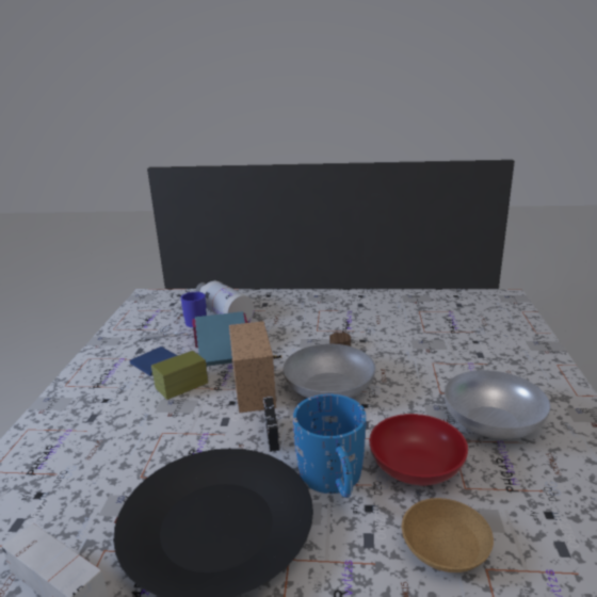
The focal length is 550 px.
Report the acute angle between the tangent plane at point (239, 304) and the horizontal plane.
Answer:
89 deg.
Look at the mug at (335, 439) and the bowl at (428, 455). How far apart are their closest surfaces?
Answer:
0.7 cm.
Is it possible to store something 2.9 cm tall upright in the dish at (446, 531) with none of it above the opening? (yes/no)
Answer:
No.
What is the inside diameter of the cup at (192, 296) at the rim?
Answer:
4.3 cm.
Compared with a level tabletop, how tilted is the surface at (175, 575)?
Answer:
20 deg.
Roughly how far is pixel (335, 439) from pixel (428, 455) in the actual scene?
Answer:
16.7 cm.
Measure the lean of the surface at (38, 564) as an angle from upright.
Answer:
89 deg.
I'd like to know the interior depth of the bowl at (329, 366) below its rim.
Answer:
3.7 cm.
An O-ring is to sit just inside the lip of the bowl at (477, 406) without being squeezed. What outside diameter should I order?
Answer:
14.1 cm.
